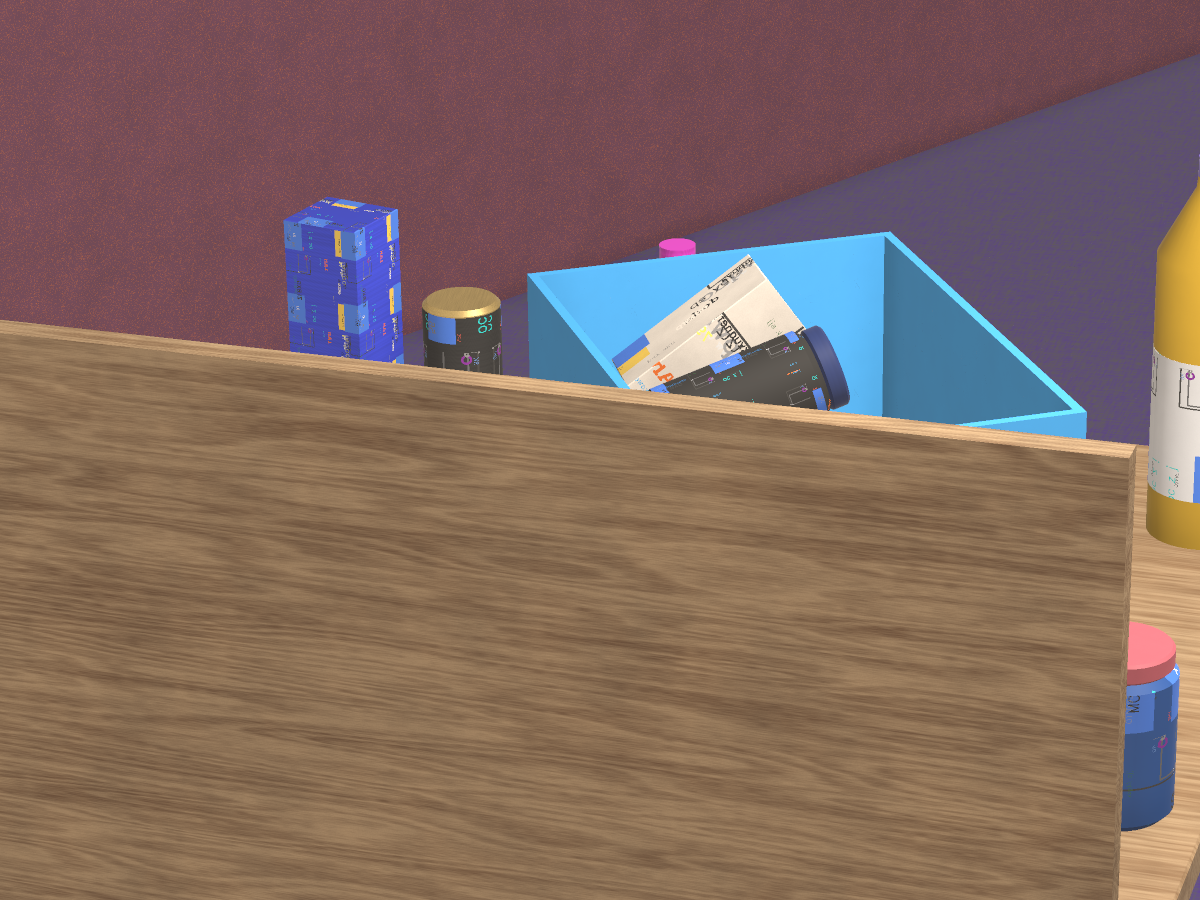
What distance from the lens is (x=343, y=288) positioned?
318.5 centimetres

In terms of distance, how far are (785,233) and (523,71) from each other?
61.9 cm

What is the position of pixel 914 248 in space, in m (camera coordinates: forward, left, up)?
(6.381, -0.520, 0.333)

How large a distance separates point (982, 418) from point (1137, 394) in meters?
2.919

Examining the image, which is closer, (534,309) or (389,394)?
(389,394)

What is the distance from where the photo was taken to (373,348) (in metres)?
3.217

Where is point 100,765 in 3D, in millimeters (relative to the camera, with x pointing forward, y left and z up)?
(2411, 312, -197)

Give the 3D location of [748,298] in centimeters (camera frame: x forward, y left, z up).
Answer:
(286.1, -11.0, 11.2)

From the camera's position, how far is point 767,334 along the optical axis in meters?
2.873

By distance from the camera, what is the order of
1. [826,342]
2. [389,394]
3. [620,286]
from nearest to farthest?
[389,394] < [826,342] < [620,286]

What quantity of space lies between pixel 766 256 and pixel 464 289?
1.054 feet

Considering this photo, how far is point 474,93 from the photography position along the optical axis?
19.748 feet

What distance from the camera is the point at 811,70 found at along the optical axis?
258.75 inches

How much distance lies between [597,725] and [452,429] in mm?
199

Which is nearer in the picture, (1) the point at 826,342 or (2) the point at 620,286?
(1) the point at 826,342

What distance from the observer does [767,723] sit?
224.4 centimetres

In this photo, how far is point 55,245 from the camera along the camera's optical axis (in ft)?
18.073

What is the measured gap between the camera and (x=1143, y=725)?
2572 mm

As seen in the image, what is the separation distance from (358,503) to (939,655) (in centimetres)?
35.7

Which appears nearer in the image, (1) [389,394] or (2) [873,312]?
(1) [389,394]

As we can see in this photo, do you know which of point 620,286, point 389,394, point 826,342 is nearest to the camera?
point 389,394

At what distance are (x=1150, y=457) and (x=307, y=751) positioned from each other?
93.6cm

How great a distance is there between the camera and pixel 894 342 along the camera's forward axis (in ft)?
10.083
